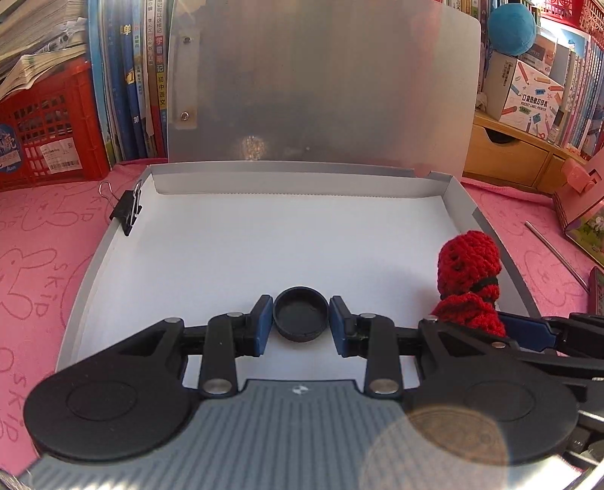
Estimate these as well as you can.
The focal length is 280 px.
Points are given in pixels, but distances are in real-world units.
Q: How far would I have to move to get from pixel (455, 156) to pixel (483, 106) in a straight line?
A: 130 millimetres
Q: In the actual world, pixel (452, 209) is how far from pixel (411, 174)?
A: 55 millimetres
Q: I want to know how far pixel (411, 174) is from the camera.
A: 259 millimetres
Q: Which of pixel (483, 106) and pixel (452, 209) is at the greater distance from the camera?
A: Pixel (483, 106)
